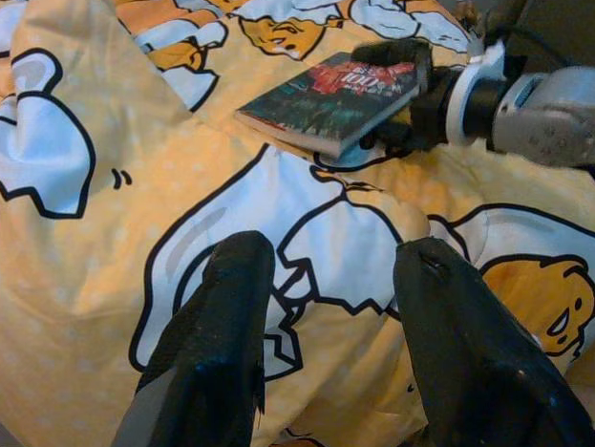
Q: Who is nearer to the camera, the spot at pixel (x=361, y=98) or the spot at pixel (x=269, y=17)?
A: the spot at pixel (x=361, y=98)
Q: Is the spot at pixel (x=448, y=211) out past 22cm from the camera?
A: yes
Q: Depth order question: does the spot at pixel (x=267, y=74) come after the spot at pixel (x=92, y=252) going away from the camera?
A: yes
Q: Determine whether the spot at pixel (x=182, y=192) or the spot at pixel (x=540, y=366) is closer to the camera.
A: the spot at pixel (x=540, y=366)
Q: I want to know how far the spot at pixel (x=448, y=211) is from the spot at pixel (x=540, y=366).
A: roughly 31.8cm
